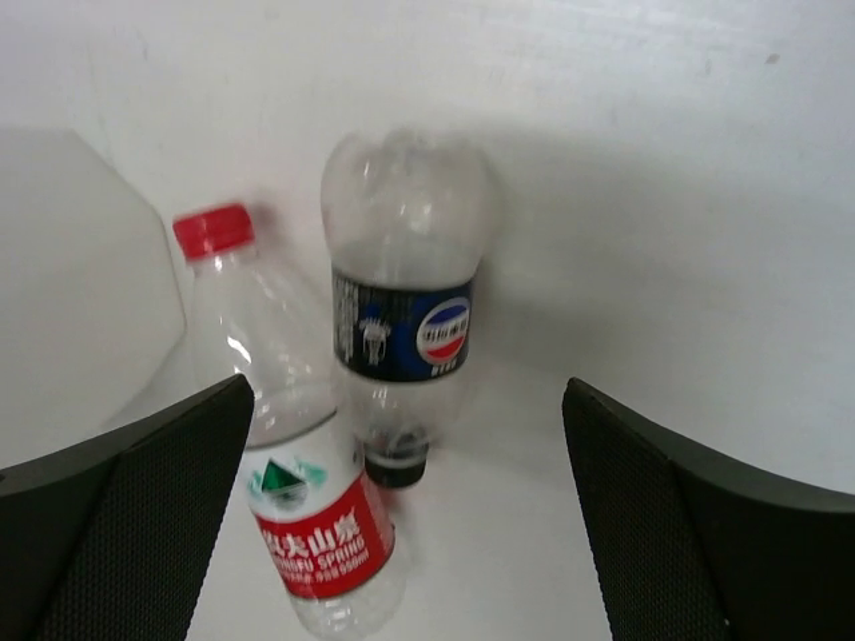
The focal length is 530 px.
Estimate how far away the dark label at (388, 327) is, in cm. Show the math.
Real size: about 5.2 cm
Opposite edges: (336, 323), (467, 334)
Size in the image = sqrt((467 - 336)^2 + (334 - 323)^2) = 131 px
Depth = focal length * real size / size in the image = 530 * 5.2 / 131 = 21.0 cm
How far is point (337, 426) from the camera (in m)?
0.24
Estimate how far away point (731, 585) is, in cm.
6.7
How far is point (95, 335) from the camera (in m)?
0.25
